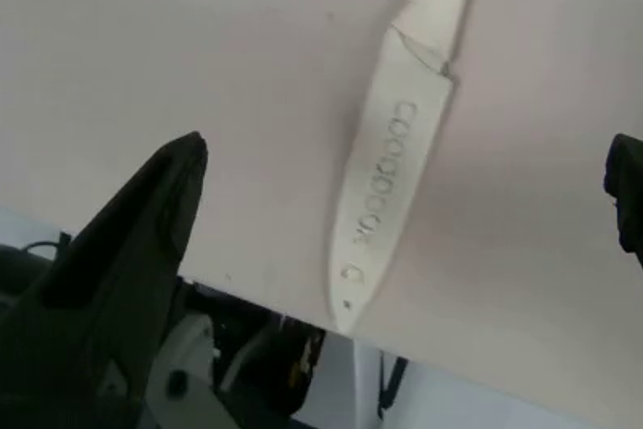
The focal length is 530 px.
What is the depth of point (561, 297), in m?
0.175
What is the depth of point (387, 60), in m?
0.168
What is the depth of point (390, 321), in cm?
18.2
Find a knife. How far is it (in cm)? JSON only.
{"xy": [410, 89], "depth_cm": 16.8}
